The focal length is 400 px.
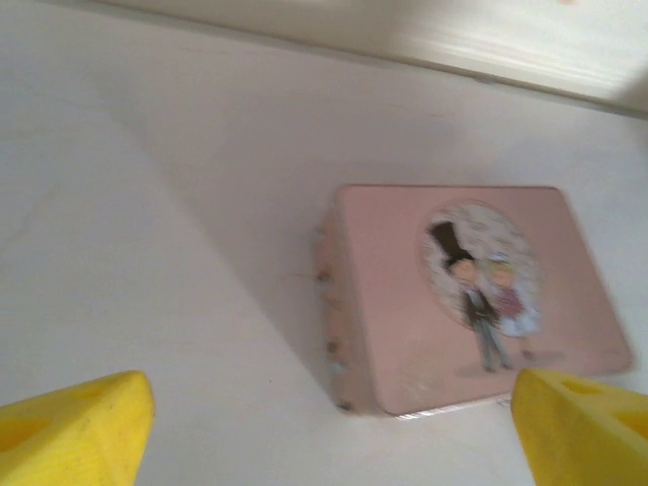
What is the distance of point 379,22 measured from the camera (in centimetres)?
50.3

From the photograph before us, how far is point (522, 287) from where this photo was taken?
12.94 inches

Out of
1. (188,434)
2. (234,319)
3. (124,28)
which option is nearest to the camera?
(188,434)

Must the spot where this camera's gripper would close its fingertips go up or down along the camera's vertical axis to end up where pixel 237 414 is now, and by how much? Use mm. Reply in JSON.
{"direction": "down", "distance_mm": 100}

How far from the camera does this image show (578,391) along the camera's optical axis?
78 millimetres

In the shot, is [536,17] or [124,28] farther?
[536,17]

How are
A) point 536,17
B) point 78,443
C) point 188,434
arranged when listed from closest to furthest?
point 78,443 < point 188,434 < point 536,17

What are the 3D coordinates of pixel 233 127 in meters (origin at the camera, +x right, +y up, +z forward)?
(-0.097, 0.122, 0.421)

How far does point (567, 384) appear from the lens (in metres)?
0.08

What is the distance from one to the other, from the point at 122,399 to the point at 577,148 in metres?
0.66

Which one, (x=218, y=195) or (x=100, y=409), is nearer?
(x=100, y=409)

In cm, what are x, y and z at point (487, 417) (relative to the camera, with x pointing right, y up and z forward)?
(15.1, -16.3, 36.7)

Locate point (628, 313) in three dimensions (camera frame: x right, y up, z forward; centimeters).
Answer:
(35.9, -8.4, 46.6)

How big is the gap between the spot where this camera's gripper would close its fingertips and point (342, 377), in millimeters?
235

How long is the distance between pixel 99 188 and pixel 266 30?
0.29 metres

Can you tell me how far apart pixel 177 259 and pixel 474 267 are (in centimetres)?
25.2

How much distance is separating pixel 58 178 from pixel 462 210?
1.166 ft

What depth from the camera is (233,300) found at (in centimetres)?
34.7

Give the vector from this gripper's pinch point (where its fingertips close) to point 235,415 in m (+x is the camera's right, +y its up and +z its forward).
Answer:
(-0.071, -0.101, 0.217)

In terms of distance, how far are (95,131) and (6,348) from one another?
0.20m

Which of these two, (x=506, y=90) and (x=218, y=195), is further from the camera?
(x=506, y=90)

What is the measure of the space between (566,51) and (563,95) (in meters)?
0.09

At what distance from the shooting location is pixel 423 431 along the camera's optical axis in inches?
13.59

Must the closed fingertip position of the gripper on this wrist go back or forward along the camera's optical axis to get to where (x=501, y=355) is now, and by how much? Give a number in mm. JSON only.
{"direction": "forward", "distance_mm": 205}

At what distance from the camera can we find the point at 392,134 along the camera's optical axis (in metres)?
0.48

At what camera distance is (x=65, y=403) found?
0.07 metres

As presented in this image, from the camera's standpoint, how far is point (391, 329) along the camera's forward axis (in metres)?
0.28
